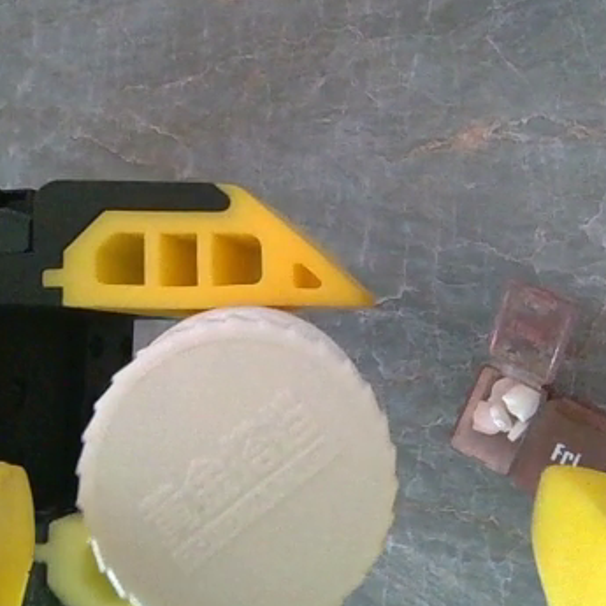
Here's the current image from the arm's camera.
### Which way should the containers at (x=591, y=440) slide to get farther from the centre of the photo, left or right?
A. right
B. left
A.

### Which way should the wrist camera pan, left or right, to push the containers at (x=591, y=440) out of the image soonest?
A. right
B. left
B.

